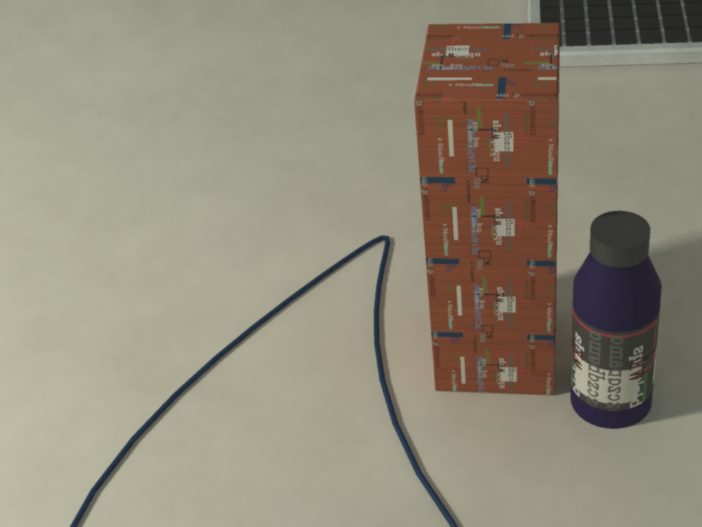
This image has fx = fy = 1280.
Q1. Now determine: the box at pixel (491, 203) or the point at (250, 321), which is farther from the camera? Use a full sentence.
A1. Of the box at pixel (491, 203) and the point at (250, 321), the more distant from the viewpoint is the point at (250, 321).

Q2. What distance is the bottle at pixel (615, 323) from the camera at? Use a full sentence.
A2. The depth of the bottle at pixel (615, 323) is 0.664 m.

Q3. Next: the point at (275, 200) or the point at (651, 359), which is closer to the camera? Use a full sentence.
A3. In this photo, of the point at (275, 200) and the point at (651, 359), the one closer to the camera is the point at (651, 359).

